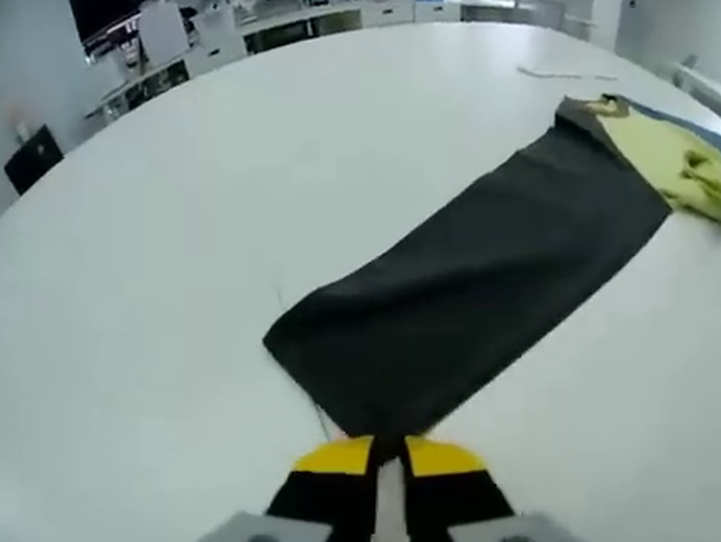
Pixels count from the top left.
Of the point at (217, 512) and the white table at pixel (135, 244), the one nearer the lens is the point at (217, 512).
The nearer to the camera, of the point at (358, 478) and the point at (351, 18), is the point at (358, 478).
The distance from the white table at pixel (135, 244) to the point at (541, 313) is 321 mm.
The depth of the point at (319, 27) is 2373 mm.
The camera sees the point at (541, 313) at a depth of 155 mm.
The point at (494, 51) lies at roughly 521 mm from the camera.
